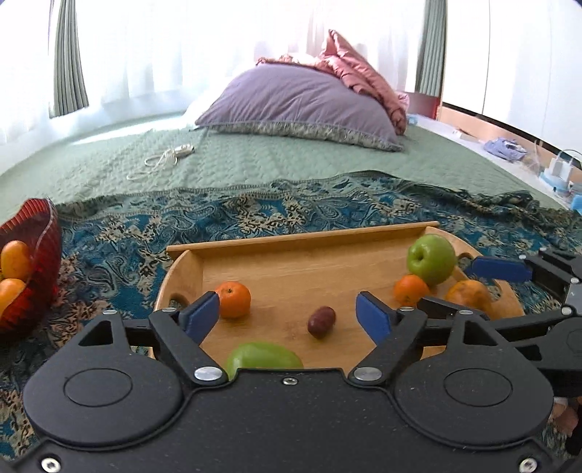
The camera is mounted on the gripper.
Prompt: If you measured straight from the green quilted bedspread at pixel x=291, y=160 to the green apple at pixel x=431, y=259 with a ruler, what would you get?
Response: About 461 mm

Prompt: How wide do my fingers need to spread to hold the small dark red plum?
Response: About 30 mm

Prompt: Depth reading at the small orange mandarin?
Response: About 229 mm

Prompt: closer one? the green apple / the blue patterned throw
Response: The green apple

